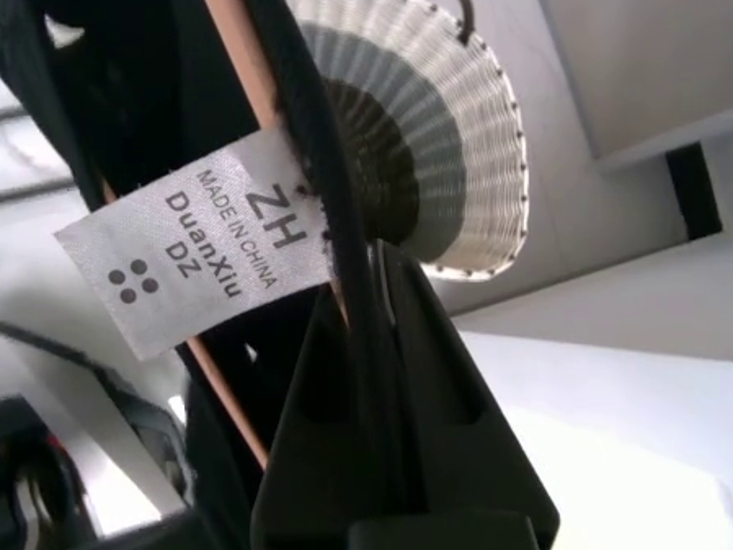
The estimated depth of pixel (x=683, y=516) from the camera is 128.0 cm.
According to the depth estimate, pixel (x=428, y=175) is 90.3 cm from the camera.
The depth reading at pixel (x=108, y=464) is 69.5 cm.
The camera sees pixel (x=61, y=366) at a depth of 68.5 cm.
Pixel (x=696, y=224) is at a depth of 131.6 cm.
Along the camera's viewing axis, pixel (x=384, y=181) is 95.2 cm out.
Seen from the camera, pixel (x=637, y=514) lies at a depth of 122.9 cm.
